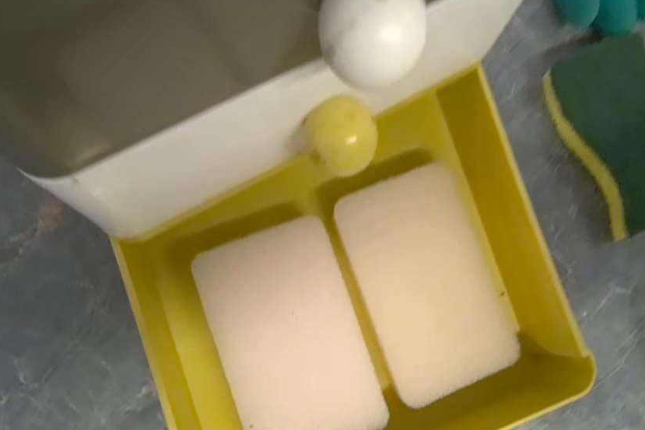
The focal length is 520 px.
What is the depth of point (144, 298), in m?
0.243
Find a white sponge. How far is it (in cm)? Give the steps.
Location: (275, 295)
Edges: (224, 369), (359, 324)
Size in the image = √((359 − 224)² + (369 − 324)²) = 142 px
True size ≈ 7.1 cm
Depth = focal length × true size / size in the image = 520 × 7.1 / 142 = 26.0 cm
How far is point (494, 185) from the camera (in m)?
0.285
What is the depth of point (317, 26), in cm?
14.5
